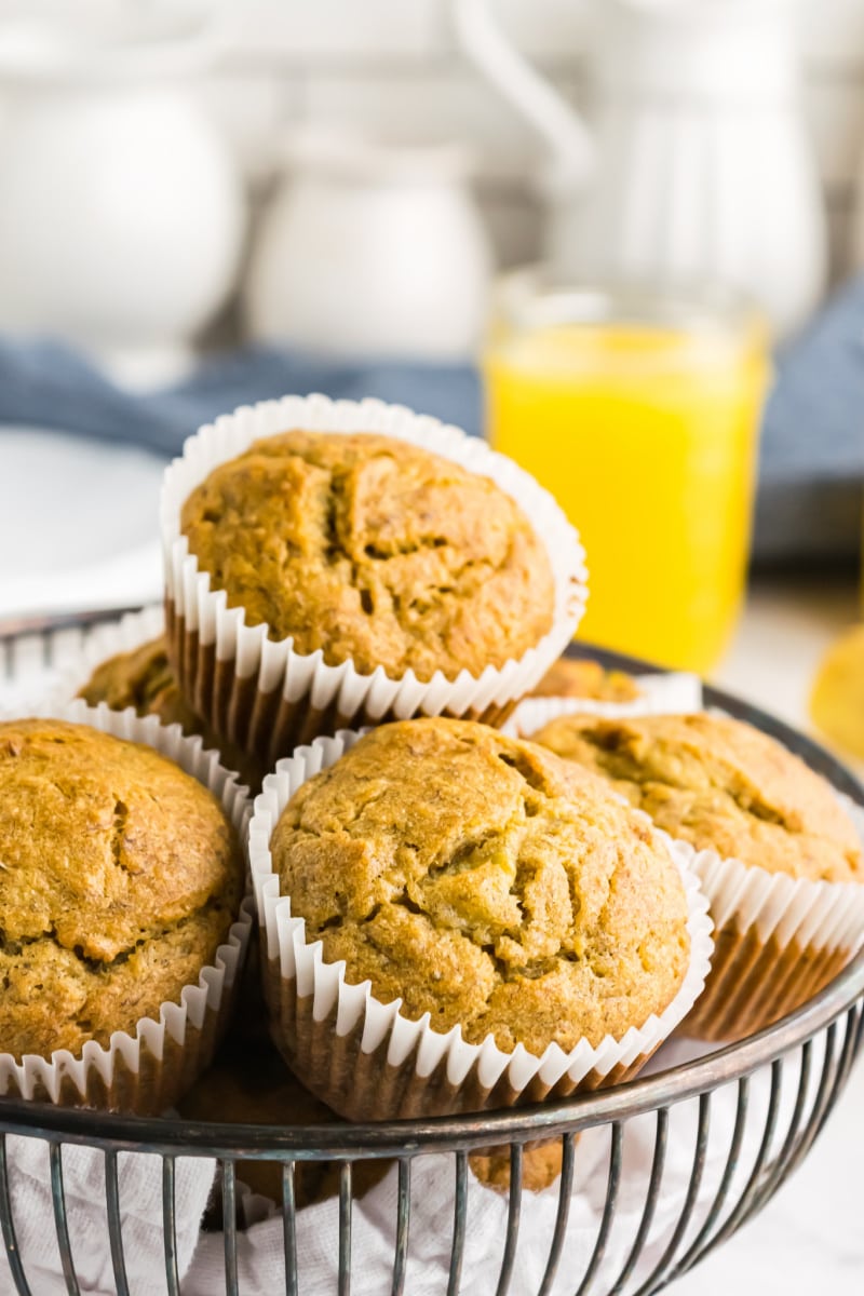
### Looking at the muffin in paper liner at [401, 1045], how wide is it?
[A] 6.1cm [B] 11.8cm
A

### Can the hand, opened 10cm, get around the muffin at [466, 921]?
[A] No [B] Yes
B

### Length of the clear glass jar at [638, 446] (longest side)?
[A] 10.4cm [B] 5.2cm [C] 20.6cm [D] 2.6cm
A

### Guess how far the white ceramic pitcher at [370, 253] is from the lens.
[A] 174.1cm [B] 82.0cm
B

